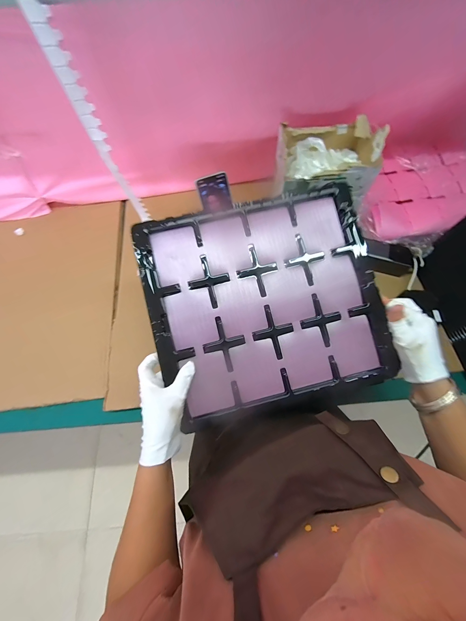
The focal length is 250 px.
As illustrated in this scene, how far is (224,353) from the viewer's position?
0.40m

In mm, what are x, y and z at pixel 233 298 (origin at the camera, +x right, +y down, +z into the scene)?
(0, -19, 410)

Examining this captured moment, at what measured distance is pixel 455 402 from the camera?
347 millimetres

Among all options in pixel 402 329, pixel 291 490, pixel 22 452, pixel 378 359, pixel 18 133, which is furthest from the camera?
pixel 22 452

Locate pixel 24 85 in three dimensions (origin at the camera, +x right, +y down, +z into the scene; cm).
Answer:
(-43.0, -46.6, 51.3)

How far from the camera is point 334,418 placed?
14.00 inches

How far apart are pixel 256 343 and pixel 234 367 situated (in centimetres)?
5.3

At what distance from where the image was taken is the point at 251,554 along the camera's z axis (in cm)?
23.2

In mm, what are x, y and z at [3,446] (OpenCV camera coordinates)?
(-1115, 660, 1208)

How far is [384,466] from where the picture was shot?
0.901ft

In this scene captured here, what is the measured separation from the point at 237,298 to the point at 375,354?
247mm

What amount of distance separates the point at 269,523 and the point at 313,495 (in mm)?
54

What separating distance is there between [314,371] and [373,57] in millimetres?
991

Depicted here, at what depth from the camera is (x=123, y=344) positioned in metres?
0.59

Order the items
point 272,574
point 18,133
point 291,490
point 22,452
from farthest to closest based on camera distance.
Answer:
1. point 22,452
2. point 18,133
3. point 291,490
4. point 272,574

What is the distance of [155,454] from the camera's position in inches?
13.43

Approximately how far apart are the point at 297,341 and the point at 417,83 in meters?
0.91

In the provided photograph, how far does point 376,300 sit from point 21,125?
32.25 inches

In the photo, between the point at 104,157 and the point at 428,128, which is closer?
the point at 104,157

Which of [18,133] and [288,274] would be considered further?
[18,133]

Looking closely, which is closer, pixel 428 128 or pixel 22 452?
pixel 428 128

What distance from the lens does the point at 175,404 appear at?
35.3 centimetres

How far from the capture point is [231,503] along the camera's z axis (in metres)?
0.29
